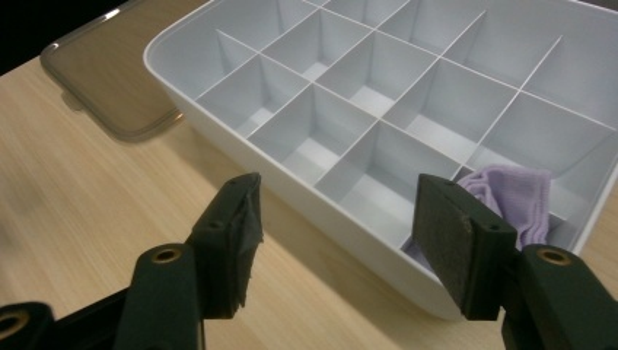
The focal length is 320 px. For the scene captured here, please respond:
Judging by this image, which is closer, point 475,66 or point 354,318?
point 354,318

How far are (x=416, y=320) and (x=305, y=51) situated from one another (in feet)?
0.829

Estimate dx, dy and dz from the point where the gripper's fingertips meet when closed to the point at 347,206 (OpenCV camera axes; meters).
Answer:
(0.021, 0.018, 0.133)

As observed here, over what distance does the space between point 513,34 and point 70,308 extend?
40.9cm

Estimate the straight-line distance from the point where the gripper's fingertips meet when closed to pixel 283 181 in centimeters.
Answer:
8.6

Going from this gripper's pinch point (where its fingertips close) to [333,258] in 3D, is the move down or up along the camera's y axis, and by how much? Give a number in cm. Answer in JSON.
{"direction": "down", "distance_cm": 5.4}

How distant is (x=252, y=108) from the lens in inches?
11.84

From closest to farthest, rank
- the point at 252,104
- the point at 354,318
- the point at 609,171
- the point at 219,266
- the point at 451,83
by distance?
the point at 219,266 → the point at 609,171 → the point at 354,318 → the point at 451,83 → the point at 252,104

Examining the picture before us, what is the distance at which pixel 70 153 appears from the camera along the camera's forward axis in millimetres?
302

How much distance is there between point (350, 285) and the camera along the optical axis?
0.710ft

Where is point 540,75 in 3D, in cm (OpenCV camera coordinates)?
(19.9, -8.6, 27.1)

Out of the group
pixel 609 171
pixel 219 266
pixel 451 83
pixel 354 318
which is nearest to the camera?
pixel 219 266

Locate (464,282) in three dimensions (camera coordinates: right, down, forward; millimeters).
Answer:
(36, 25, 73)

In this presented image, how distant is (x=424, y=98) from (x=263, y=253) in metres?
0.185

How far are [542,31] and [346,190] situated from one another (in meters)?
0.203

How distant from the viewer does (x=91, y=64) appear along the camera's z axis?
0.369 meters

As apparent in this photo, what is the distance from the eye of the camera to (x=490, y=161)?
254mm

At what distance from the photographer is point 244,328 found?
20.8cm

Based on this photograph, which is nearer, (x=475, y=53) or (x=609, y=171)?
(x=609, y=171)

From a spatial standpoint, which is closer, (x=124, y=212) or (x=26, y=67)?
(x=124, y=212)

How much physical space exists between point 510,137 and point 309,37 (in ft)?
0.652

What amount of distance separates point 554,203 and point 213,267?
250mm

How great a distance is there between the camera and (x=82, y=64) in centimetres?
37.1

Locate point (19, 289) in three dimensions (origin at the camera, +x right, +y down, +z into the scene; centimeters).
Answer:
(-21.6, 8.6, 23.6)

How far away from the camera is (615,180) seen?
5.93 inches

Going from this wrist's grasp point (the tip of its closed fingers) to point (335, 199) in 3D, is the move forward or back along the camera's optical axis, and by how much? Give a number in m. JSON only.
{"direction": "forward", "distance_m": 0.124}

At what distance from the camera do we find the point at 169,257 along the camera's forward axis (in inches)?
2.58
